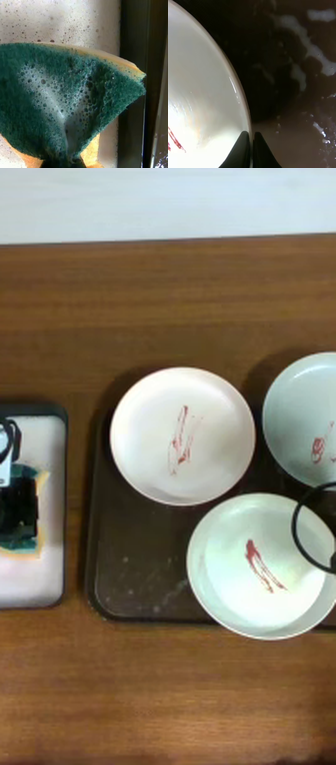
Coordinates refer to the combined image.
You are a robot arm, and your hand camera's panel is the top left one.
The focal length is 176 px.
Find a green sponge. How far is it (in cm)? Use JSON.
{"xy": [59, 102], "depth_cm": 8.2}
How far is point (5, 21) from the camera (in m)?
0.130
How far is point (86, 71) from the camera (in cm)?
8.1
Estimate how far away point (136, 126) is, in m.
0.157
